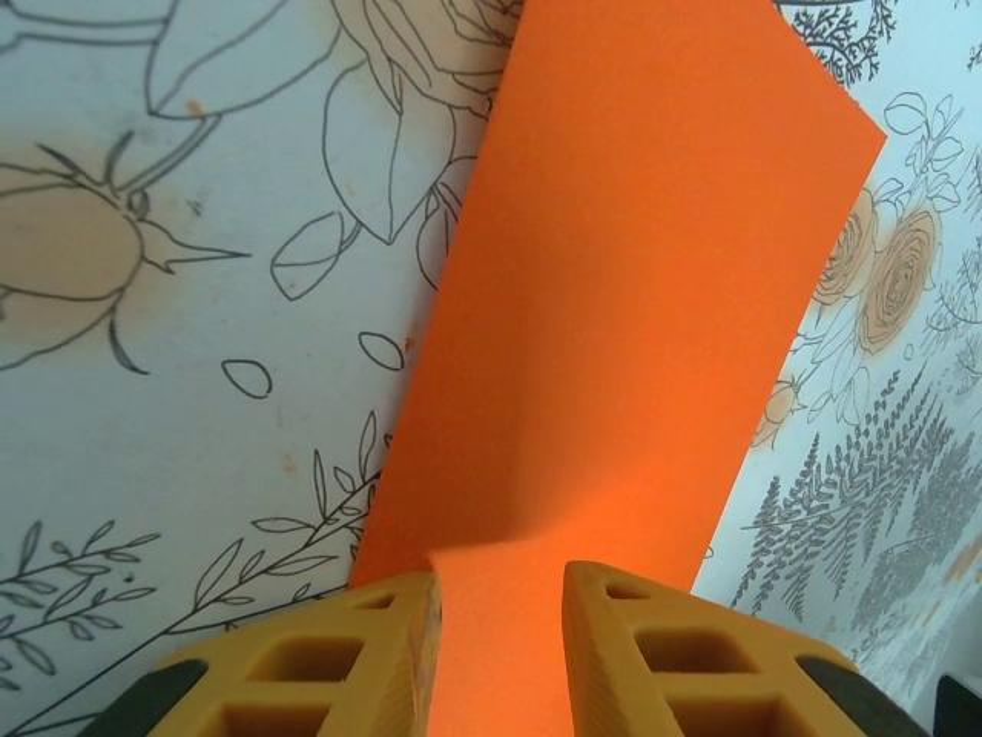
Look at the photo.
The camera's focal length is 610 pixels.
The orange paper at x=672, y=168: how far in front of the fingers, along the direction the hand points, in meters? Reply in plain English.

The gripper's remaining advance to be level with the orange paper at x=672, y=168 is 0.024 meters.

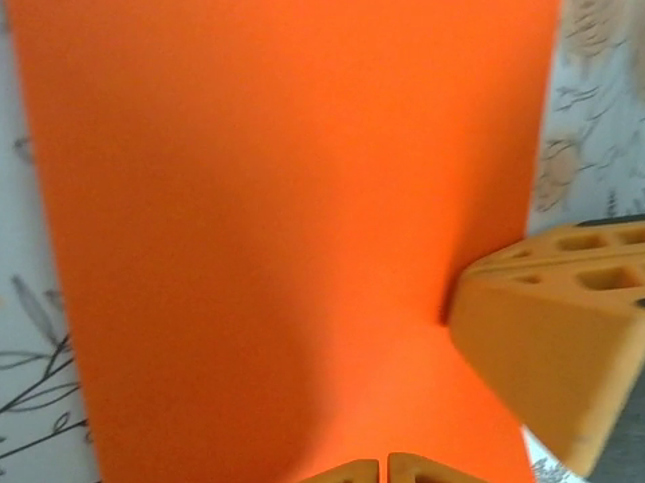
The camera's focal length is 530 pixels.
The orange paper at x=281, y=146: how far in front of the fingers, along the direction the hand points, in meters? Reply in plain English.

The gripper's remaining advance to be level with the orange paper at x=281, y=146 is 0.008 meters.

